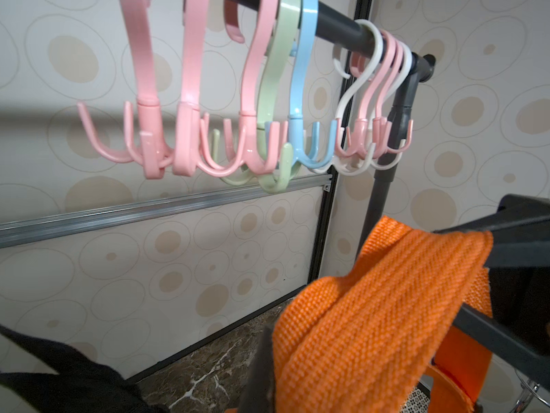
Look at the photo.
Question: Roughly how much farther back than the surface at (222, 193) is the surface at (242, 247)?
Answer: 12.6 centimetres.

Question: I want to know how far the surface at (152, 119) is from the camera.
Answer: 12.3 centimetres.

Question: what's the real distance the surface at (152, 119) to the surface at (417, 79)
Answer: 30.2 centimetres.

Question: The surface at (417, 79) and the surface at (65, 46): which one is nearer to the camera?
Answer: The surface at (417, 79).

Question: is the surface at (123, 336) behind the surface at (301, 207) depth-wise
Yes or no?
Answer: No.

